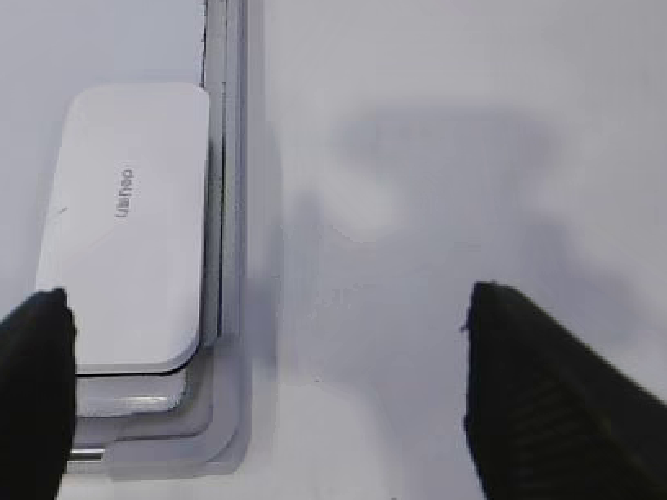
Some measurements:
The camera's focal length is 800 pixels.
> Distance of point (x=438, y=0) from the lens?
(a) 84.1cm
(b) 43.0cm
(b)
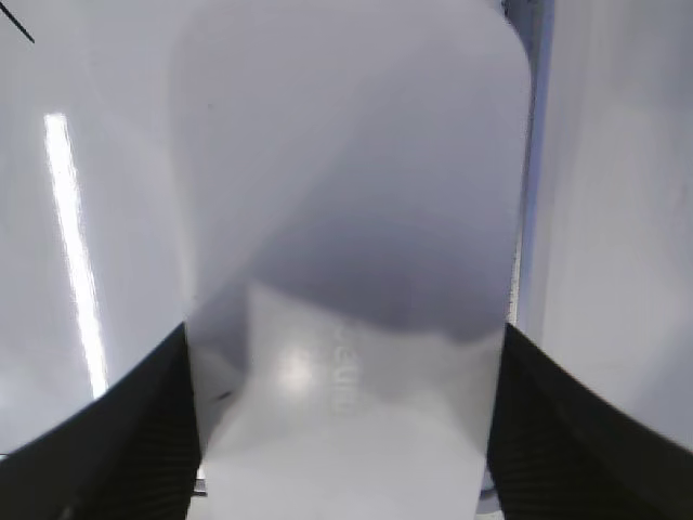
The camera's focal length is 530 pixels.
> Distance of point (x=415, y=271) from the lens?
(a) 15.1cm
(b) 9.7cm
(b)
